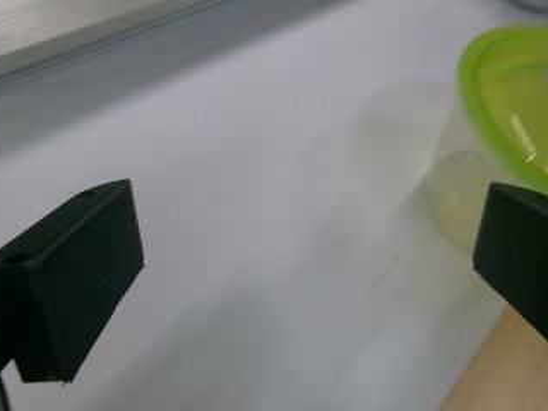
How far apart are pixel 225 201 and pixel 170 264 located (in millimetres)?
37

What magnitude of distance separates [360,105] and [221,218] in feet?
0.36

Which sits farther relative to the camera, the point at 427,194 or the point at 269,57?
the point at 269,57

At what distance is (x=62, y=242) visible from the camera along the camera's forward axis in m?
0.07

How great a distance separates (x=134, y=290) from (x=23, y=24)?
6.12 inches

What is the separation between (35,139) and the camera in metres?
0.17

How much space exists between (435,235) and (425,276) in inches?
0.90

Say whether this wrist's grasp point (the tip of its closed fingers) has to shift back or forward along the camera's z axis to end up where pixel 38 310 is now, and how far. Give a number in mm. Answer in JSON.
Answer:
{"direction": "back", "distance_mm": 49}

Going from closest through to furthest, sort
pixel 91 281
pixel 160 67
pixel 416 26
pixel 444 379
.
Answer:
pixel 91 281 → pixel 444 379 → pixel 160 67 → pixel 416 26

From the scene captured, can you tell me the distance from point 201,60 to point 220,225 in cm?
11.1

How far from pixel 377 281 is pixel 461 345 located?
3.9 cm

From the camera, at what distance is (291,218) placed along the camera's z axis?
6.43 inches

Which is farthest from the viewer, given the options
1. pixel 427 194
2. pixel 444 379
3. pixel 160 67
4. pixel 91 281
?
pixel 160 67

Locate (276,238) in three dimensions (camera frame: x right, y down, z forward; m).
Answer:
(0.001, 0.014, 0.157)

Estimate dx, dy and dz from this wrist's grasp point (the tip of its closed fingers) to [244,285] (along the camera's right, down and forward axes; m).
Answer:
(-0.024, 0.029, 0.033)

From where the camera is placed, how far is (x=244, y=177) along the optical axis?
0.17 m

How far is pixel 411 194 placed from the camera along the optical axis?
0.18 meters

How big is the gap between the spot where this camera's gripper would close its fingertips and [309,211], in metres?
0.06

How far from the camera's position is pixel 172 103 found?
7.61 inches

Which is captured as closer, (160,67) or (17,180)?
(17,180)

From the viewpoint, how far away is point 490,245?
90 mm

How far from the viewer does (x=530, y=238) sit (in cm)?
7.8

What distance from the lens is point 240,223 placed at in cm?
15.9

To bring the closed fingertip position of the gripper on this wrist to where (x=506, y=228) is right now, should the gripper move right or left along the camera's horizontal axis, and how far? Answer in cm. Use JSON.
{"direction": "right", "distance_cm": 4.1}

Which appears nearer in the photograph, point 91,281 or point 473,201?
point 91,281

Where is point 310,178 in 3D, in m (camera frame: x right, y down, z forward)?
(0.018, -0.013, 0.177)

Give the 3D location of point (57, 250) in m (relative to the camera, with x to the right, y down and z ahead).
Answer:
(-0.038, 0.008, 0.066)
